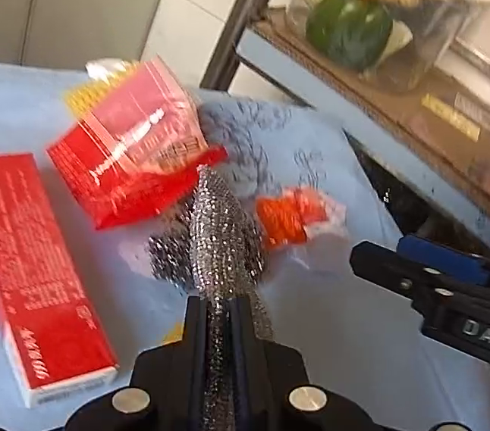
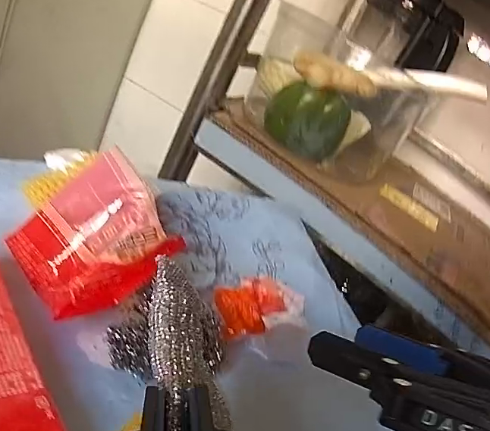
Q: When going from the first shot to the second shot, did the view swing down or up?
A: up
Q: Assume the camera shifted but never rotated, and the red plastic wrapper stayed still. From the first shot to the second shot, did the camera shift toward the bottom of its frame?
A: no
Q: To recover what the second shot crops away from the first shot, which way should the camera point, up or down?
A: down
